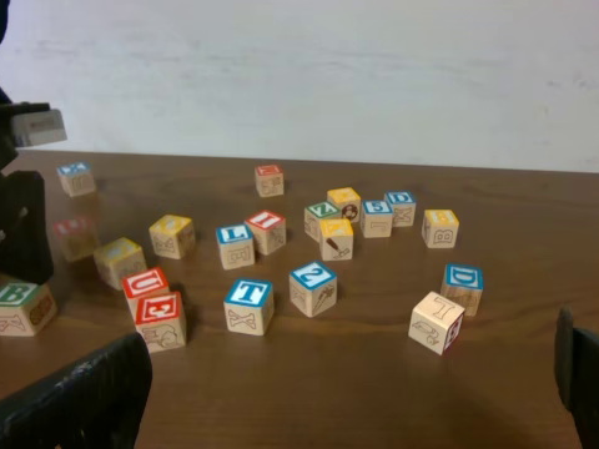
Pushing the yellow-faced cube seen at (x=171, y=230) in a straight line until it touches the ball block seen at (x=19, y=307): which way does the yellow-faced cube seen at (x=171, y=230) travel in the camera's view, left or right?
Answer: left
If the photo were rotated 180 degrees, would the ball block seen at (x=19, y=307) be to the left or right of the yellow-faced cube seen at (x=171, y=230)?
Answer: right
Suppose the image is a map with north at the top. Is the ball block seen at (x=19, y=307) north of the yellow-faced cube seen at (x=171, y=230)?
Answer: no
